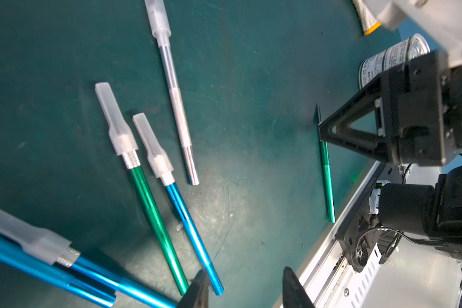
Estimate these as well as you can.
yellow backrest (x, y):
no yellow backrest in view
finger alignment to the translucent whitish plastic cap at x=116, y=122:
79 millimeters left, 51 millimeters up
green-handled capped knife position in the image:
x=150, y=210
long whitish pen-like knife pixel:
x=170, y=76
